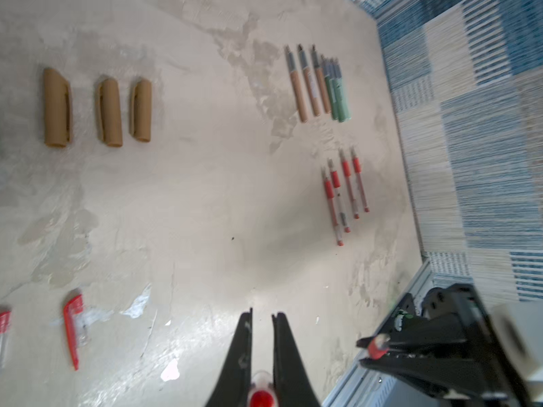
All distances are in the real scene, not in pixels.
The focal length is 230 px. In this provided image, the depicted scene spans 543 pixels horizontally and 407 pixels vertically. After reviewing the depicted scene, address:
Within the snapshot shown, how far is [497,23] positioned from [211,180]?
0.775 m

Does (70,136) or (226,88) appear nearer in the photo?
(70,136)

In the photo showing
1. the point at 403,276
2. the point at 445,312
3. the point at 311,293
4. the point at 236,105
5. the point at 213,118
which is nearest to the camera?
the point at 445,312

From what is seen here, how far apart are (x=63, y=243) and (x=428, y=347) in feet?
1.016

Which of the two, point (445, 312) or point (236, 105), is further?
point (236, 105)

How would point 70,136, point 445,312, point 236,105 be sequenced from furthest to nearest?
point 236,105 > point 445,312 > point 70,136

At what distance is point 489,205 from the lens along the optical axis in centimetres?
63.1

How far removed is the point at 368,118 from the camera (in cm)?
57.4

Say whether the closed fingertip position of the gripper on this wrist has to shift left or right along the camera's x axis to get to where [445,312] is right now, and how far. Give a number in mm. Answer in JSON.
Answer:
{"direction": "right", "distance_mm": 157}

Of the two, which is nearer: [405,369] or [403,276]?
[405,369]

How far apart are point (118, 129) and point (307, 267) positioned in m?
0.301

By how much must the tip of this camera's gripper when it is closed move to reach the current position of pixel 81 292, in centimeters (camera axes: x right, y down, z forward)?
(-15.1, 2.0, 8.8)

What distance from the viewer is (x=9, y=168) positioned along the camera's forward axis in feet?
0.527

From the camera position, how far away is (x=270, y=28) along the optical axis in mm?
365

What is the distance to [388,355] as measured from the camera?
193mm

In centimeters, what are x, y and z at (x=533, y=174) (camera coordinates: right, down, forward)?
(62.4, -6.6, 56.4)

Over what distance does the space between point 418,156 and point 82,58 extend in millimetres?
821

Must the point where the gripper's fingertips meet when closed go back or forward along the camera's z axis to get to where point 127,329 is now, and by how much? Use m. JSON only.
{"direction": "forward", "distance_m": 0.107}

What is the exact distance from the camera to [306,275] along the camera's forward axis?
1.192 feet

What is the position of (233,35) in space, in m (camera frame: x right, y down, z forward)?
(-0.054, -0.221, 0.313)

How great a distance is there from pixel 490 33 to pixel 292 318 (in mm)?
779

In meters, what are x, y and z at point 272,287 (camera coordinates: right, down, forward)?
(-0.001, 0.106, 0.314)

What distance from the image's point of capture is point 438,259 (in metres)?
0.744

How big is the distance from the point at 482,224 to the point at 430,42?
0.499m

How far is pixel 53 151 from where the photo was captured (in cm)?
17.8

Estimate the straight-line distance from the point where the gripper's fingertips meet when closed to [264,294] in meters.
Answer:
0.220

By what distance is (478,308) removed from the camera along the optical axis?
199 millimetres
